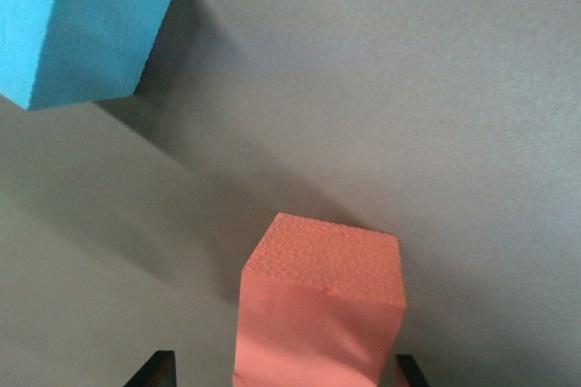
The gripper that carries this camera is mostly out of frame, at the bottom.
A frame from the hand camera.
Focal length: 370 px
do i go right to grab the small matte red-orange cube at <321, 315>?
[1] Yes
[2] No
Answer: 1
